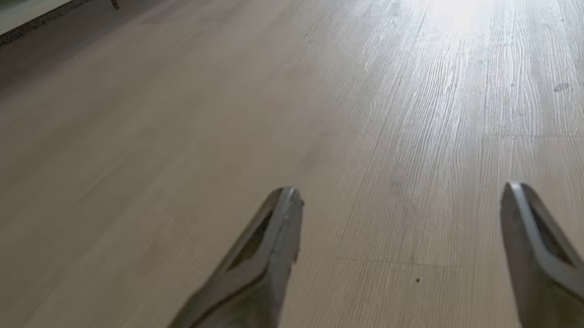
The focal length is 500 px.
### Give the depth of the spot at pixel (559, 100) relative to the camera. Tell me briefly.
The camera is 33.5 inches from the spot at pixel (559, 100).

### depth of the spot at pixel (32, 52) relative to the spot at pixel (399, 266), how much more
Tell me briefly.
The spot at pixel (32, 52) is farther by 38.5 inches.

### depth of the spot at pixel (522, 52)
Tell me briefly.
Depth: 40.2 inches.

